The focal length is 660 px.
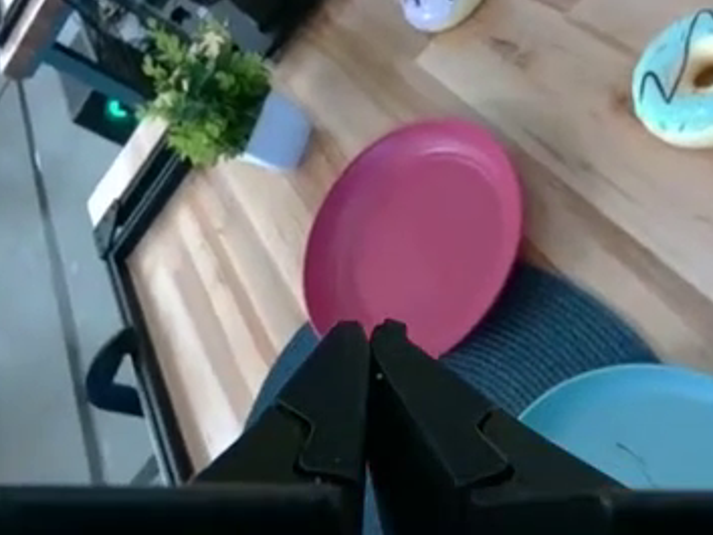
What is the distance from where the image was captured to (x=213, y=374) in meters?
0.638

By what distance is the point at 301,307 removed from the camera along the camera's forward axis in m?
0.585

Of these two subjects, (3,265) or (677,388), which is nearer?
(677,388)

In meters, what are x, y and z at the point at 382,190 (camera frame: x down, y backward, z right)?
(-0.064, -0.547, 0.021)

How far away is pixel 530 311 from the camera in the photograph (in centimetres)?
43.7

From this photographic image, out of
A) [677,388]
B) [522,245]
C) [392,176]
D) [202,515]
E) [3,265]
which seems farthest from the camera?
[3,265]

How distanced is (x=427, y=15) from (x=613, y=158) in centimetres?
22.0

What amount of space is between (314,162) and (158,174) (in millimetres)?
273

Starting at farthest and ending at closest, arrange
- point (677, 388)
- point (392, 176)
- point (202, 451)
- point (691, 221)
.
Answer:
point (202, 451), point (392, 176), point (691, 221), point (677, 388)

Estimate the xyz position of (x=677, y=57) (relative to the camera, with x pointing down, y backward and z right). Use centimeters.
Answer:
(-12.4, -39.1, 18.8)

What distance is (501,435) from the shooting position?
0.070m

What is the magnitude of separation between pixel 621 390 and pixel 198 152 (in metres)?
0.402

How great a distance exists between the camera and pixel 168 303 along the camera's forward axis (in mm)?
730

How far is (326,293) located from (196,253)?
0.239 metres

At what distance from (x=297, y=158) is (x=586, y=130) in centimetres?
29.4

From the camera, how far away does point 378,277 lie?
52.8cm

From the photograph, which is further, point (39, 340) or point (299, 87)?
point (39, 340)

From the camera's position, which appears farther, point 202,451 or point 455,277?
point 202,451

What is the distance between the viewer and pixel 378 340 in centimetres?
9.8

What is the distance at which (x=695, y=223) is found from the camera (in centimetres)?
38.7

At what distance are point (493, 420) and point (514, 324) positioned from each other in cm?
38.0

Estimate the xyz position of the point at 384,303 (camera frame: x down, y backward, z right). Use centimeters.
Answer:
(2.8, -51.5, 2.1)

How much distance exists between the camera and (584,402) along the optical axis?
0.380m
